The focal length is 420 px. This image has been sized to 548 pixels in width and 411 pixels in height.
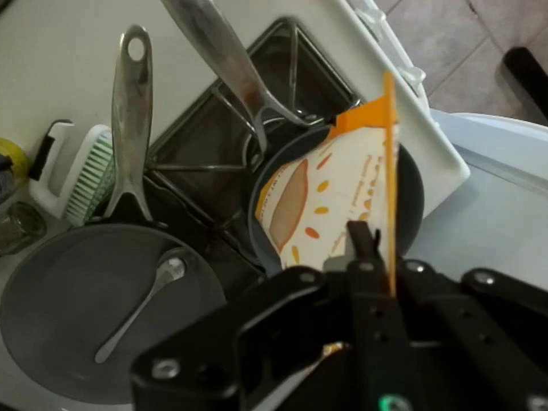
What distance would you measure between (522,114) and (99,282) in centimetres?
168.6

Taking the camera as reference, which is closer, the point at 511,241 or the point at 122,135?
the point at 122,135

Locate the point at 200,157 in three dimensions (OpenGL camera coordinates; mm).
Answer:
(-79, 52, -458)

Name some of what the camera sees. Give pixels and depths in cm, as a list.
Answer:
- spoon [141,308]: 44.3 cm
- pot [410,189]: 37.7 cm
- small bottle [12,228]: 40.6 cm
- shallow gray pan [69,286]: 42.6 cm
- brush [88,177]: 40.2 cm

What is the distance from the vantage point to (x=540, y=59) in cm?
152.6

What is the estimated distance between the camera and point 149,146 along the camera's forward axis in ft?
1.44

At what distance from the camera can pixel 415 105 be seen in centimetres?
46.5

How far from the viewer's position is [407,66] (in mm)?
557

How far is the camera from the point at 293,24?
41.7 cm

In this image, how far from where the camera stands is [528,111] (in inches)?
62.84

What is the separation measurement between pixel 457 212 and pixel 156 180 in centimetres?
37.2

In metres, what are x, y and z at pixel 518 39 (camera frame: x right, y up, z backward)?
(0.878, 0.599, -1.480)

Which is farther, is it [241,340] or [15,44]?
[15,44]

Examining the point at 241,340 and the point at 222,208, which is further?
the point at 222,208

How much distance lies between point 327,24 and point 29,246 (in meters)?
0.38

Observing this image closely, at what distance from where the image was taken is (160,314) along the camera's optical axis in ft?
1.49

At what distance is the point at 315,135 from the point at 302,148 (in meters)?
0.01

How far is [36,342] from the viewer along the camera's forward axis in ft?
1.36
